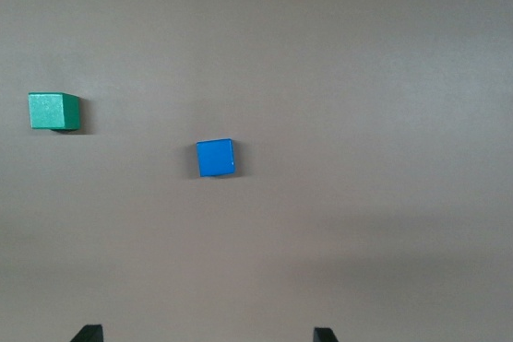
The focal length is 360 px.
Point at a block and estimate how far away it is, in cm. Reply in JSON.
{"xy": [53, 110], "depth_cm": 49.4}
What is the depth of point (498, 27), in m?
0.52
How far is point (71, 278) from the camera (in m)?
0.59
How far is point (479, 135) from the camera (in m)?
0.55
